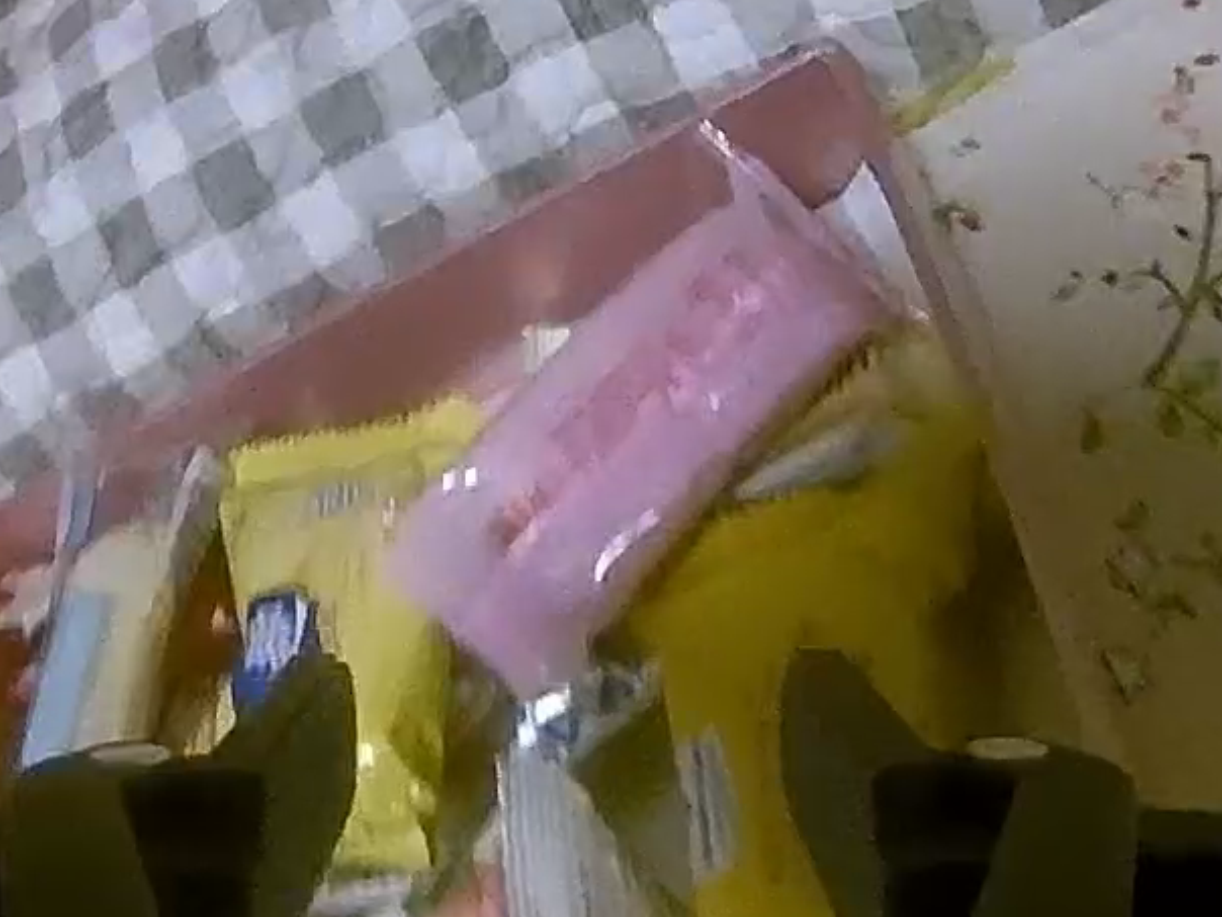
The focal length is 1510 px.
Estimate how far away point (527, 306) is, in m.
0.31
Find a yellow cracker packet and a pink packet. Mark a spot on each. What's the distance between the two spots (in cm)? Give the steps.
Yellow cracker packet: at (320, 501), depth: about 27.6 cm
Pink packet: at (747, 308), depth: about 25.2 cm
Difference across the image: about 8.4 cm
Depth difference = 27.6 - 25.2 = 2.4 cm
Straight-line distance = sqrt(difference across the image^2 + depth difference^2) = sqrt(8.4^2 + 2.4^2) = 8.7 cm
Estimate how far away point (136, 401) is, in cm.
35.2
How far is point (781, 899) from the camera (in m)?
0.20
